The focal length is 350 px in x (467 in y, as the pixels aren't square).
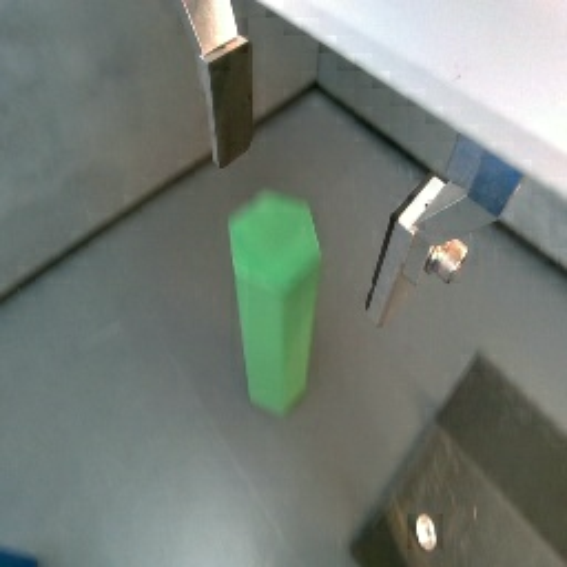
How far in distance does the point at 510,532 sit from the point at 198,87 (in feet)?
1.080

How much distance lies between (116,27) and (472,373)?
31.9 centimetres

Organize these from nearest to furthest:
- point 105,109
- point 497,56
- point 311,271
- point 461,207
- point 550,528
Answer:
point 497,56, point 461,207, point 311,271, point 550,528, point 105,109

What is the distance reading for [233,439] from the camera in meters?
0.210

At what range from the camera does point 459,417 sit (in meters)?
0.199

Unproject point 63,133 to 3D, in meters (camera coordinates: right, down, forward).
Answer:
(-0.163, -0.087, 0.263)

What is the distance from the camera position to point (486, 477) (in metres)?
0.192

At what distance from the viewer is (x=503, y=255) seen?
0.274m

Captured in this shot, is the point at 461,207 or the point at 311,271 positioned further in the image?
the point at 311,271

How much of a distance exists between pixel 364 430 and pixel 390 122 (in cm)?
22.8

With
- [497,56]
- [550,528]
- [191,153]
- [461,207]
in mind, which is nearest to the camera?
[497,56]

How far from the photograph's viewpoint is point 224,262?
0.271 m

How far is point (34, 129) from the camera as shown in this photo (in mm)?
254

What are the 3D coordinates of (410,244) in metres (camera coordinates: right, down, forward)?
(0.042, -0.010, 0.109)

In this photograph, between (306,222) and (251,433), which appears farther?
(251,433)

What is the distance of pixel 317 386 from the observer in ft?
0.738

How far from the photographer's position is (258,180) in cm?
31.4

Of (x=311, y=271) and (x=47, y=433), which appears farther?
(x=47, y=433)

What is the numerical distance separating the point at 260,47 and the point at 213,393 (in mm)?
248

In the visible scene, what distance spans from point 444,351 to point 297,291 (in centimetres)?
14.2

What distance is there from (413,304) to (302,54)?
0.228 metres

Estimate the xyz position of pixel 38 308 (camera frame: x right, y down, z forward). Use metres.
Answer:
(-0.175, 0.013, 0.252)

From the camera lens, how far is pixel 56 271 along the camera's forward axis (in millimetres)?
268
